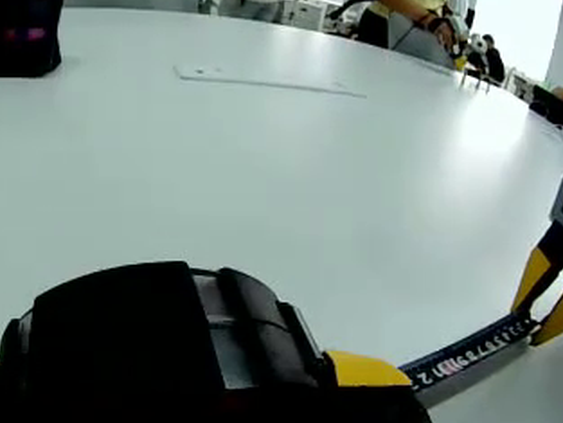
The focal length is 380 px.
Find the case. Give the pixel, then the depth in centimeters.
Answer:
[146,384], 6.2 centimeters

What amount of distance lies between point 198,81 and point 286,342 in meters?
0.440

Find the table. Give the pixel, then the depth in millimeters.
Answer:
(324,179), 324 millimeters

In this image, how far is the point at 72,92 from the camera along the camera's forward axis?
0.345m

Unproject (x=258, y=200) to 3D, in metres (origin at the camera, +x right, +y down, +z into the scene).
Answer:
(-0.017, -0.008, 0.271)

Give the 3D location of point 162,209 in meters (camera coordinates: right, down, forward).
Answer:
(-0.075, -0.001, 0.232)

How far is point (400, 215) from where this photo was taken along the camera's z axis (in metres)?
0.310

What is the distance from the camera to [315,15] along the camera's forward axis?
3.126 m

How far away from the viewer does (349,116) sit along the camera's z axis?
1.611 ft

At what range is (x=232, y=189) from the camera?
0.273 metres

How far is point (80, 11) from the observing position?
78.2 centimetres

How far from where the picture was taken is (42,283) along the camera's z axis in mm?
157

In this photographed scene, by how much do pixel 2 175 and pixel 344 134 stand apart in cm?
35.0

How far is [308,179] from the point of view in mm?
316

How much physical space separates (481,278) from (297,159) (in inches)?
7.53

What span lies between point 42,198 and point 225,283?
18.6cm

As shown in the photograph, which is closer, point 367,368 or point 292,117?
point 367,368

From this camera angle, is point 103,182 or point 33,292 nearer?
point 33,292

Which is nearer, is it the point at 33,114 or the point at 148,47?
the point at 33,114
